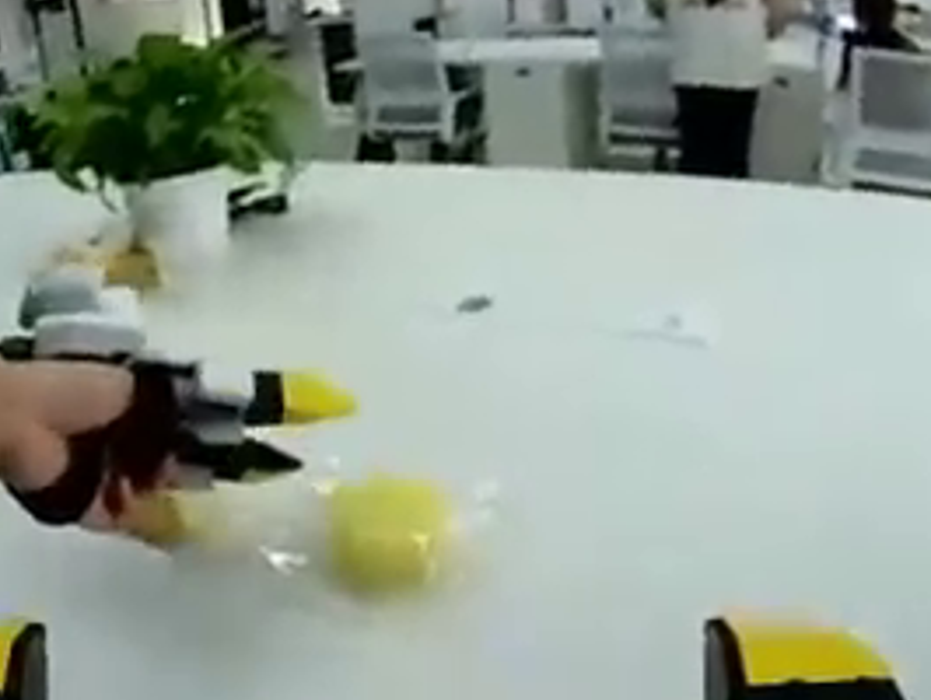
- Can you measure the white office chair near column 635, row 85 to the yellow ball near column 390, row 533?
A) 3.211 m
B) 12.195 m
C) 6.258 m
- A)
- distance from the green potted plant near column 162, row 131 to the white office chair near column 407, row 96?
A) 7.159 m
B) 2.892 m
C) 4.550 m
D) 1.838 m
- B)
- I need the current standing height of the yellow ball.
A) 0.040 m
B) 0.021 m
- A)
